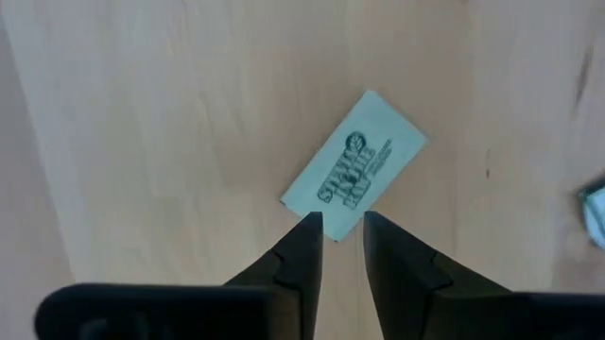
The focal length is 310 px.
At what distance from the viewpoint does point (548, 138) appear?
134mm

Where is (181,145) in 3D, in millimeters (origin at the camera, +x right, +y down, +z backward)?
(-55, -12, -136)

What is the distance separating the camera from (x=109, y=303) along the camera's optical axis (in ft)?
0.115

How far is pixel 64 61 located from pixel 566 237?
0.788 ft

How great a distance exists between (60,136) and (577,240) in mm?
244

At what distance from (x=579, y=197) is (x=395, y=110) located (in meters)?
0.096

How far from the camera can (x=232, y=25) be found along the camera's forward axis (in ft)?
0.411

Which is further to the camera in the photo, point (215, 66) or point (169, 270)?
point (169, 270)

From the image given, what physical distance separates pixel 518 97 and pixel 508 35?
0.026 meters

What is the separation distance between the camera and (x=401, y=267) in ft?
0.228

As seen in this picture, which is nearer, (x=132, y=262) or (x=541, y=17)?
(x=541, y=17)

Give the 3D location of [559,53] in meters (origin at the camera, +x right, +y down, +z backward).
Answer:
(0.106, -0.050, -0.126)

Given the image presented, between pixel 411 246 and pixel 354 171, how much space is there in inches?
2.52

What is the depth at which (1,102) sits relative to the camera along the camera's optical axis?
0.433 feet

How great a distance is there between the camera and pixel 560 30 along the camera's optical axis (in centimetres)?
12.4

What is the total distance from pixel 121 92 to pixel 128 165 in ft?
0.106

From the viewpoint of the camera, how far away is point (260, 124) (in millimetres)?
134

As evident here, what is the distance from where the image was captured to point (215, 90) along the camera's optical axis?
0.131 meters

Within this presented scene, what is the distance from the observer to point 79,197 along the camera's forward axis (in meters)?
0.141

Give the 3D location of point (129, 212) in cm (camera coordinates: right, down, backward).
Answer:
(-8.3, 1.9, -14.3)
